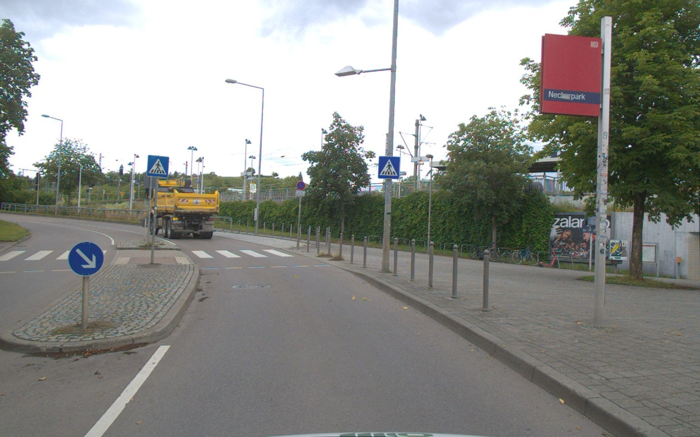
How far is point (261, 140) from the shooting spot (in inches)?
1669

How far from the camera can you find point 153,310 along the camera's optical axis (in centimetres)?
874

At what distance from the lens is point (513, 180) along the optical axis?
3697 cm

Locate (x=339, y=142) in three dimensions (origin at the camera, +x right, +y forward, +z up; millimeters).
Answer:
(-1199, 44132, 5178)

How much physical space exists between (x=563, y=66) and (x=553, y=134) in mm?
12306

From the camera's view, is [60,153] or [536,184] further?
[60,153]

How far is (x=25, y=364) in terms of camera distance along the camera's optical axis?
6213 millimetres

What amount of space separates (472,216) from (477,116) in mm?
6786

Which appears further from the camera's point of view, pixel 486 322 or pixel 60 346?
pixel 486 322

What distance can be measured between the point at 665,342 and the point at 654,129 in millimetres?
13681

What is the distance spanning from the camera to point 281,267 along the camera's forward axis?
58.6 ft

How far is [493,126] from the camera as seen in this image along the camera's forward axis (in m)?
35.9

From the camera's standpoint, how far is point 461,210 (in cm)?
4038

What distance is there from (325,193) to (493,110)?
45.6 ft

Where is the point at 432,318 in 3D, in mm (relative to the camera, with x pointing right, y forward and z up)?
(1194, 9122, -1537)

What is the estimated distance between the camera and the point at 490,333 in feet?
23.9

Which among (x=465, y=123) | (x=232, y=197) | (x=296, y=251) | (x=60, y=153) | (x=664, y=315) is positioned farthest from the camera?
(x=60, y=153)

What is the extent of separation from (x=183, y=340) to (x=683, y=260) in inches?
1240

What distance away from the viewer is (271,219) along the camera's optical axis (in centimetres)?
5241

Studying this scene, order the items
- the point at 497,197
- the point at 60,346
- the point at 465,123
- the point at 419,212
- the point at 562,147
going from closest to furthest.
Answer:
the point at 60,346, the point at 562,147, the point at 497,197, the point at 465,123, the point at 419,212

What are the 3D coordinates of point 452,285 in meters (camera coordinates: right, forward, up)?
(2.08, 12.66, -1.45)

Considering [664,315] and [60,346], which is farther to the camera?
[664,315]

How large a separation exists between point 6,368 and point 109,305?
10.3 ft
